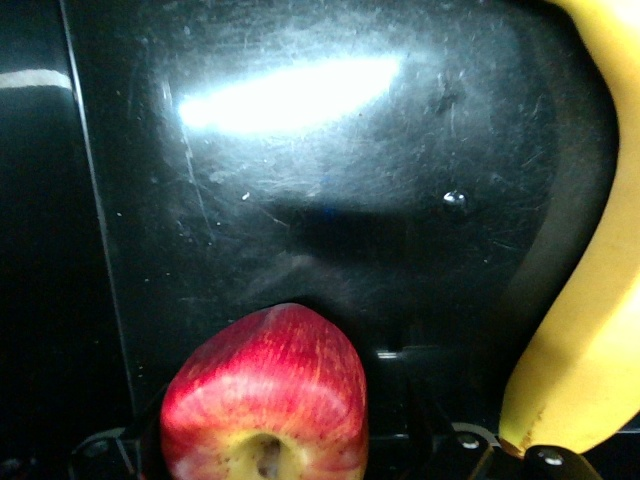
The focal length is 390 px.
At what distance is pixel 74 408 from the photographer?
149mm

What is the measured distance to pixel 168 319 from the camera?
0.174 metres

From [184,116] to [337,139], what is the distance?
0.204ft

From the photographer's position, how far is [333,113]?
0.152 meters

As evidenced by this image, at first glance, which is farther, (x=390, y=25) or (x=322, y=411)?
(x=390, y=25)

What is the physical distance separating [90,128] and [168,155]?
0.033 metres

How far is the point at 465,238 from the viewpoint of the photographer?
0.530 feet

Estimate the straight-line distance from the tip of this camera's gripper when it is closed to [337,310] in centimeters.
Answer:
3.8

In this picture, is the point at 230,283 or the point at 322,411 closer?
the point at 322,411

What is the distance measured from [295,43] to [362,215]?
7.2cm

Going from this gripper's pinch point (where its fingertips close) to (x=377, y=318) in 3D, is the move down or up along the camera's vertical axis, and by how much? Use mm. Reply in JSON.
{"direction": "up", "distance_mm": 30}

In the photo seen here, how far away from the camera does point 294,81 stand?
150 mm

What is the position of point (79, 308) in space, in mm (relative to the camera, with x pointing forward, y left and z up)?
(154, 97, -26)

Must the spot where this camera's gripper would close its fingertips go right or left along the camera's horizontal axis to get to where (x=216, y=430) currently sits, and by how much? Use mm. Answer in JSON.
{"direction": "left", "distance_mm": 21}

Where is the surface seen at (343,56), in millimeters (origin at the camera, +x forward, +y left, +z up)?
(148, -8, 72)

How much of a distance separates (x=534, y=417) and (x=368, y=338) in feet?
0.228

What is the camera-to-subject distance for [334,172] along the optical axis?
0.516 feet

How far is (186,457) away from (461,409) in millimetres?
123

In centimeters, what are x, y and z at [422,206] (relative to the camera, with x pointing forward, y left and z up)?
(15.9, -4.1, 1.6)

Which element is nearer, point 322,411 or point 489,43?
point 322,411

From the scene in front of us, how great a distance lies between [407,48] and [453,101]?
27mm

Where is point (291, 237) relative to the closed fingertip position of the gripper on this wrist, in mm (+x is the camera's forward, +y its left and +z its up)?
(0, 3, 65)

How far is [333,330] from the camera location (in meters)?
0.146

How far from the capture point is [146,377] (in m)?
0.181

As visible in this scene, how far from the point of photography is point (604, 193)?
0.155 meters
